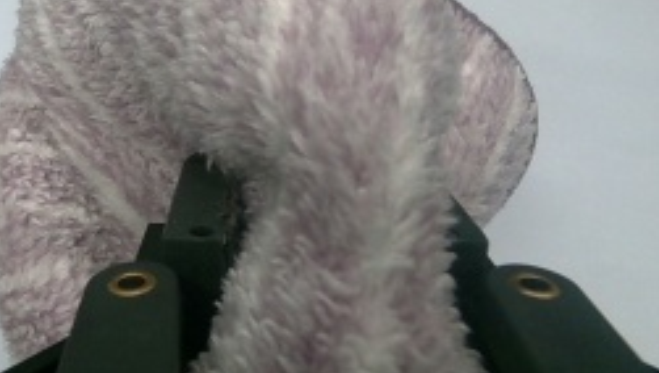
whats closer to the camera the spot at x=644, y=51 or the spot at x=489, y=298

the spot at x=489, y=298

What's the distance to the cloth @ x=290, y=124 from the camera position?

0.074 m

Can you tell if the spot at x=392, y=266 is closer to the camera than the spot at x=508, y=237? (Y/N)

Y

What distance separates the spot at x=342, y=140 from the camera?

0.072 m

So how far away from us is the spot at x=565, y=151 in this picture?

0.242 m

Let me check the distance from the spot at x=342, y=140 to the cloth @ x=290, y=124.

0.007 m

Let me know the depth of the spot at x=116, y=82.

0.094 m

